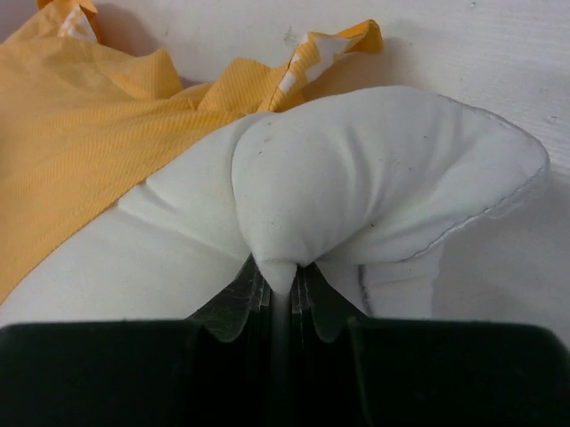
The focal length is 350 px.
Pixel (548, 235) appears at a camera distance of 17.9 centimeters.
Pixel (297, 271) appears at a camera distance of 11.1 centimeters.
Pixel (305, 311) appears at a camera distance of 8.0 centimeters.
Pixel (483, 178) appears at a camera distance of 13.9 centimeters.
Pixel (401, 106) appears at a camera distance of 14.0 centimeters.
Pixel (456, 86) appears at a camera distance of 20.6 centimeters.
